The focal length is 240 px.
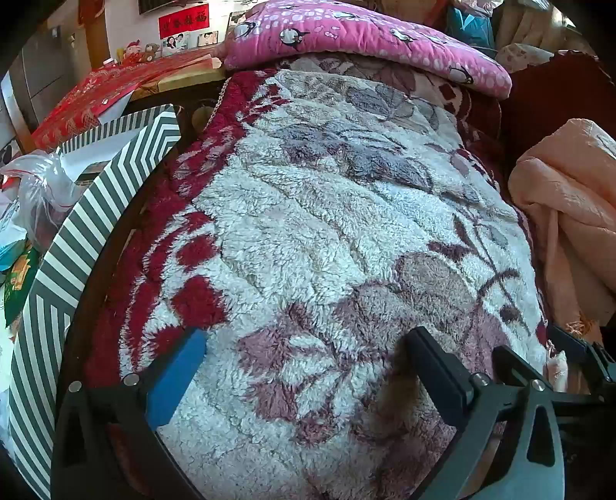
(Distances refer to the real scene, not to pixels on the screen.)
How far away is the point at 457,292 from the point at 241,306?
125 mm

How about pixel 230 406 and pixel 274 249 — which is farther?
pixel 274 249

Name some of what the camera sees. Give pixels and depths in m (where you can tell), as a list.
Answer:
- pink penguin quilt [366,42]
- striped box [73,246]
- fluffy floral blanket [327,231]: 0.138 m
- clear plastic bag [46,192]
- peach cloth [570,215]
- green packet [19,277]

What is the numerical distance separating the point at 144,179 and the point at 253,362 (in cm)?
15.9

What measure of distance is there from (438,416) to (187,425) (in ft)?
0.387

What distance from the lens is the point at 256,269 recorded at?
0.123 meters

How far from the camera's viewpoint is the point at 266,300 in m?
0.113

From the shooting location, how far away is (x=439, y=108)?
28.7 cm

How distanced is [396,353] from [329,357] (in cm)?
3.3

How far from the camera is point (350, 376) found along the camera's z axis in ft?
0.308

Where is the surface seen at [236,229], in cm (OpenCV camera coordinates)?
(-4.2, -1.8, 13.8)

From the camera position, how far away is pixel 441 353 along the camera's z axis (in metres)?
0.078

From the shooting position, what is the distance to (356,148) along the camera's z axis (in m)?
0.173

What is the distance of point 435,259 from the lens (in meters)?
0.133

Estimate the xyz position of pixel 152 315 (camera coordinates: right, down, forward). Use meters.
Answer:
(-0.087, 0.031, 0.110)

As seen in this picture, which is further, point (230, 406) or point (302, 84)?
point (302, 84)

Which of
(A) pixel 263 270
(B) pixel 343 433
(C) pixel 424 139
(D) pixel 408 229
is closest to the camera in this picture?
(B) pixel 343 433

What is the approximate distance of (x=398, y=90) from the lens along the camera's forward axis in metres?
0.305
